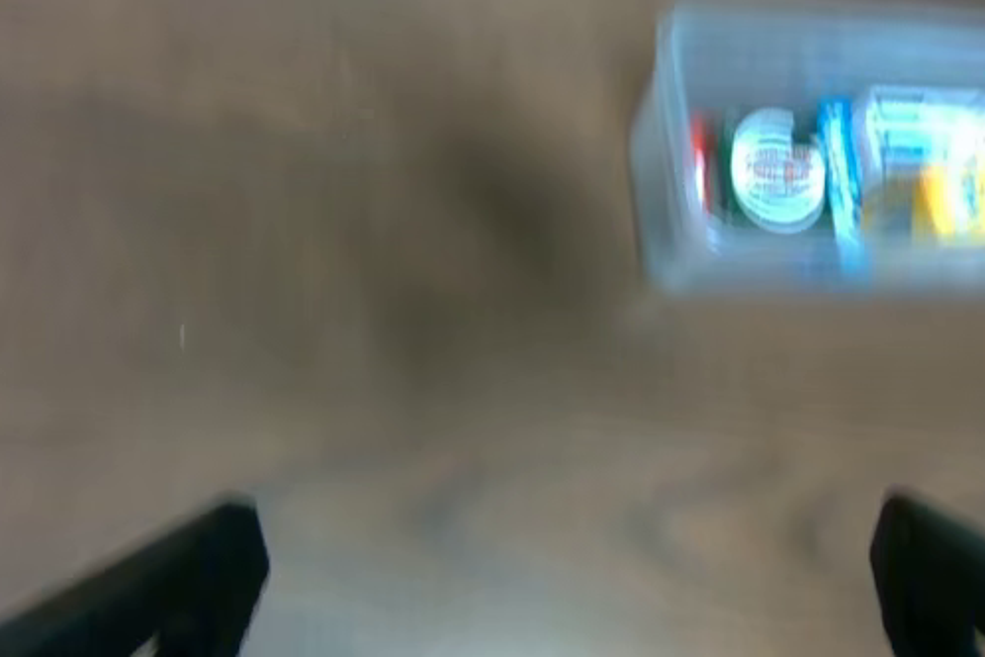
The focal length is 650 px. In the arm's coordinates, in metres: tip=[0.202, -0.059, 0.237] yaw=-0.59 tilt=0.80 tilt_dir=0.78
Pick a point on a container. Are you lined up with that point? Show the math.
Container: at (756, 52)
Going straight down, the gripper lands at: (451, 523)
Offset right in the image ≈ 0.148 m
Offset up in the image ≈ 0.248 m
Image right, in the arm's axes = (cos(yaw), sin(yaw)) = (cos(-0.59), sin(-0.59)) = (0.831, -0.556)
Image up, in the arm's axes = (-sin(yaw), cos(yaw)) = (0.556, 0.831)
Move = offset right · image right + offset up · image up = 0.148 · (0.831, -0.556) + 0.248 · (0.556, 0.831) = (0.261, 0.124) m
Goal = tip + move = (0.202, -0.059) + (0.261, 0.124) = (0.463, 0.065) m
Length of the move = √(0.261² + 0.124²) = 0.289 m
Lined up (within 0.02 m)? 0.289 ≥ 0.02, so no
